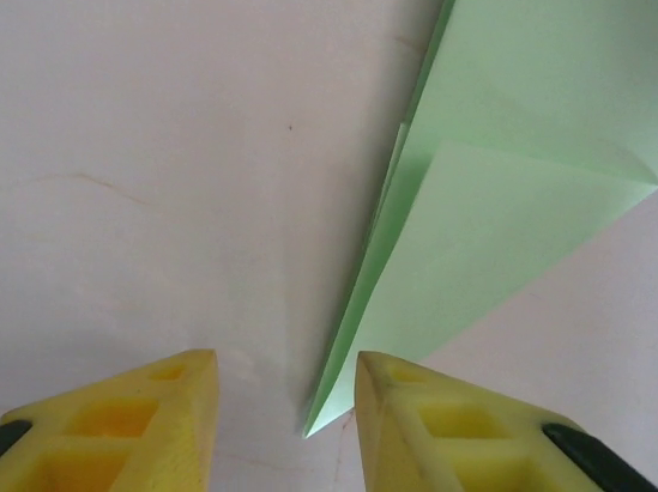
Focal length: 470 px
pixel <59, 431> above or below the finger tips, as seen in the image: Below
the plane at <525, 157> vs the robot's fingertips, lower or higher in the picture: Higher
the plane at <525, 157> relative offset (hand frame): Right 7.1 centimetres, up 2.2 centimetres, forward 6.3 centimetres
